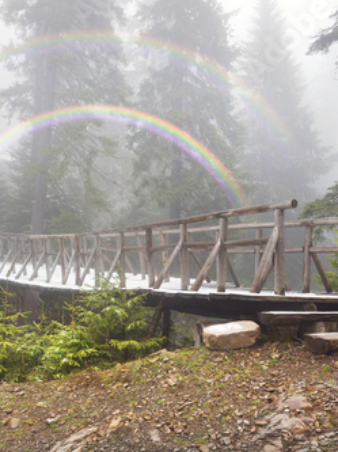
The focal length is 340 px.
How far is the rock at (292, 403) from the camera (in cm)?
299.6
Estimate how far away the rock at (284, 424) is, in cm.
272.9
